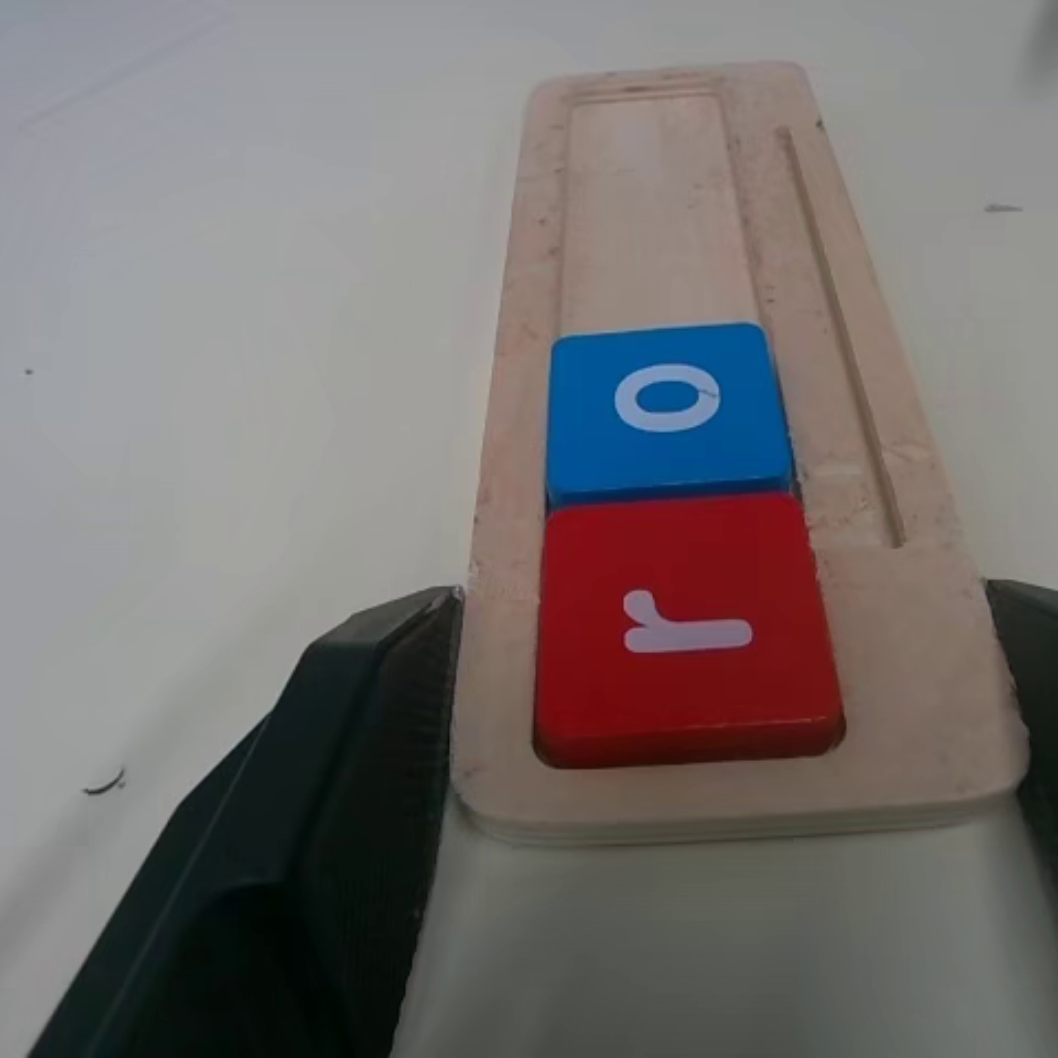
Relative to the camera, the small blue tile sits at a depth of 11.0cm.
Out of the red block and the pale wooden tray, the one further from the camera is the pale wooden tray.
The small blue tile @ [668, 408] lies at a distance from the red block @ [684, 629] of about 3.3cm.
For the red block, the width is 2.9cm.
